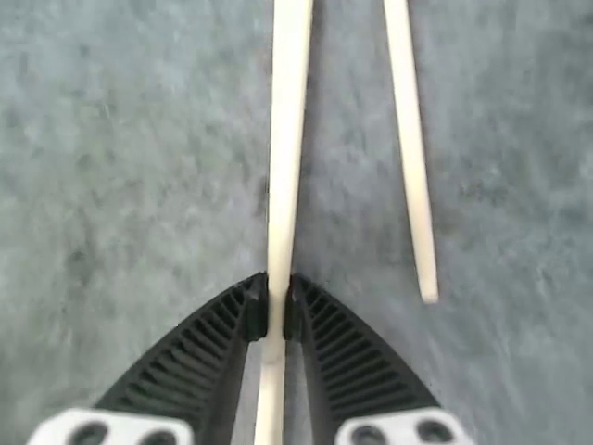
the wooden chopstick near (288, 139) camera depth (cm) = 12
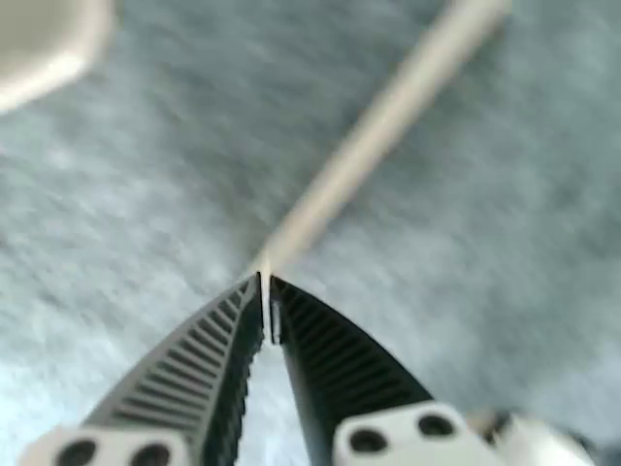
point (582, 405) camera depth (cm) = 18
